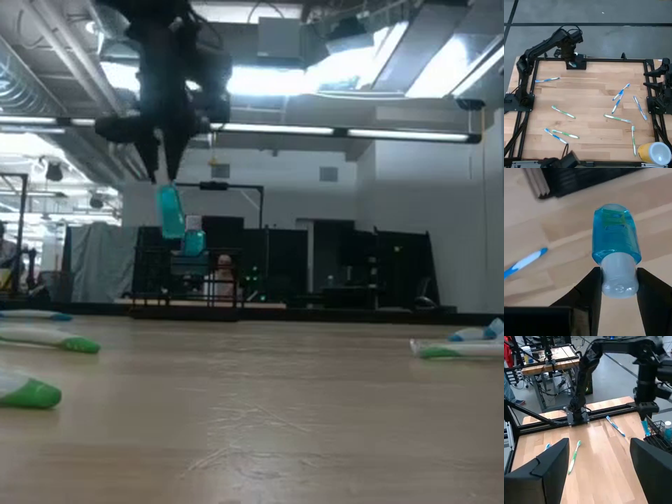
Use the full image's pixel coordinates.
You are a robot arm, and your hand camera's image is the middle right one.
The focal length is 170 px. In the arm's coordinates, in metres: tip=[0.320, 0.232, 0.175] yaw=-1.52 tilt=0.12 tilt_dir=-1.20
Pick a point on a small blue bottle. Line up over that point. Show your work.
Small blue bottle: at (615, 236)
Spot straight below the gripper: (617, 274)
Gap right in the image ≈ 0.002 m
Gap up in the image ≈ 0.022 m
Image right, in the arm's axes = (cos(yaw), sin(yaw)) = (cos(-1.52), sin(-1.52)) = (0.051, -0.999)
Image up, in the arm's axes = (-sin(yaw), cos(yaw)) = (0.999, 0.051)
Move = gap right × image right + gap up × image up = 0.002 × (0.051, -0.999) + 0.022 × (0.999, 0.051) = (0.022, -0.001) m
Target = tip + move = (0.320, 0.232) + (0.022, -0.001) = (0.342, 0.231) m
Distance to move = √(0.022² + (-0.001)²) = 0.022 m
Lined up already (within 0.02 m)? 0.022 ≥ 0.02, so no
